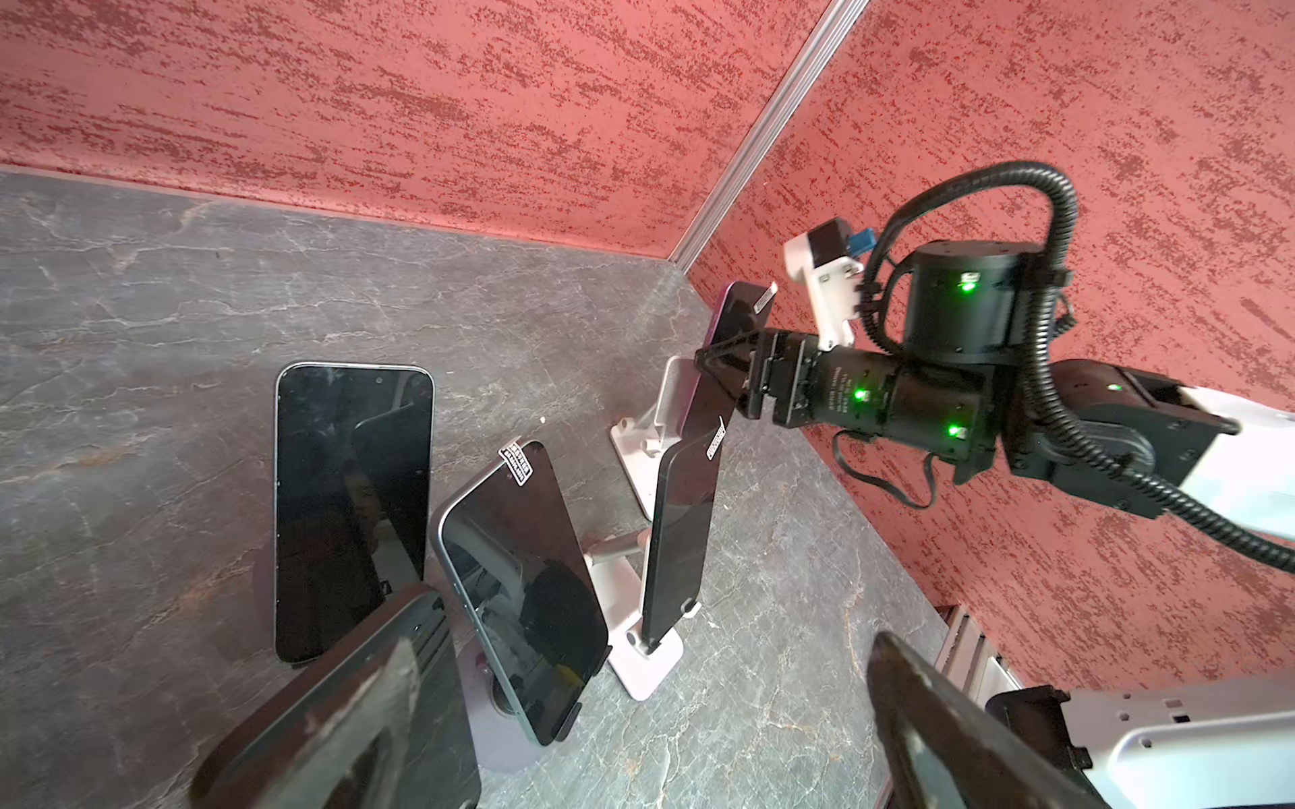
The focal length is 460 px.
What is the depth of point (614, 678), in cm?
35.0
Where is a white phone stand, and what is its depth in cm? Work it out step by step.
Position in the image: (641, 669)
Opposite edges: (613, 537), (656, 688)
Span in the image = sqrt((656 - 613)^2 + (688 - 537)^2) = 157 px
Physical span: about 11.7 cm
Depth = focal length * physical span / span in the image = 460 * 11.7 / 157 = 34.3 cm
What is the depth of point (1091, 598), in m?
0.578
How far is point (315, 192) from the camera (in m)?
0.493
